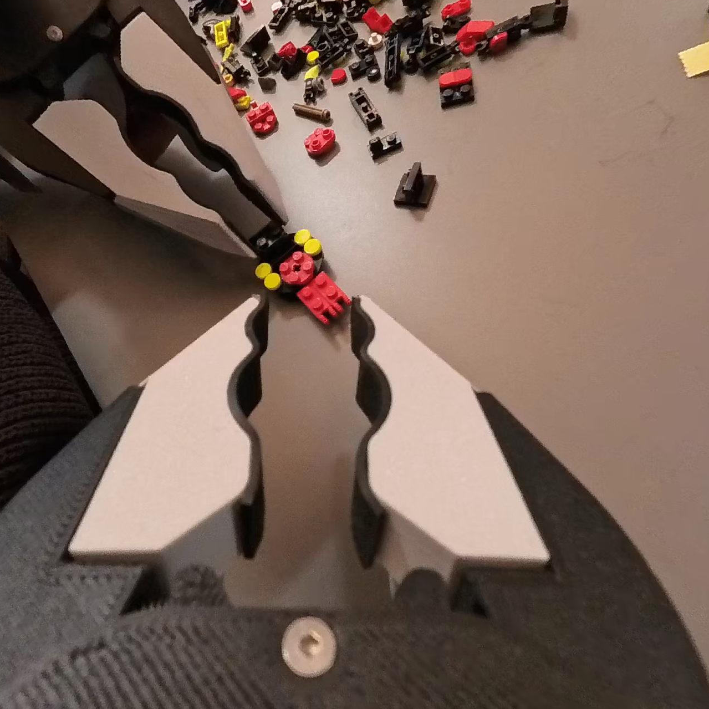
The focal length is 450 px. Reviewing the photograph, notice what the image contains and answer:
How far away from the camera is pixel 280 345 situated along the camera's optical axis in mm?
203

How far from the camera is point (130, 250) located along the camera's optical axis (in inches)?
9.77

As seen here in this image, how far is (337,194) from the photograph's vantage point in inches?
8.86

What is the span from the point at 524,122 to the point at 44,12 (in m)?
0.208

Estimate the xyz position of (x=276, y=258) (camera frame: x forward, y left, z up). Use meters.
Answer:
(0.206, 0.038, 0.046)

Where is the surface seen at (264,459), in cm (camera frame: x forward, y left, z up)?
(18.6, 3.9, -4.3)

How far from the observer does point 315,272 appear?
0.658 ft

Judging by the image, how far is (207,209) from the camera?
0.614 ft

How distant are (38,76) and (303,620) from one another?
0.216 m

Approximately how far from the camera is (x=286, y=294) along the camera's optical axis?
0.209 m

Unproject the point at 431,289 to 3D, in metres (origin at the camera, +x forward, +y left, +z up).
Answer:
(0.195, -0.031, 0.029)

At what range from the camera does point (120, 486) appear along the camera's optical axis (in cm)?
7.0

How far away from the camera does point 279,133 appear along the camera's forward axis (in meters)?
0.251

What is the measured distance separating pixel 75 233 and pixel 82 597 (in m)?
0.275

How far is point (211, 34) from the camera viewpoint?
288 millimetres
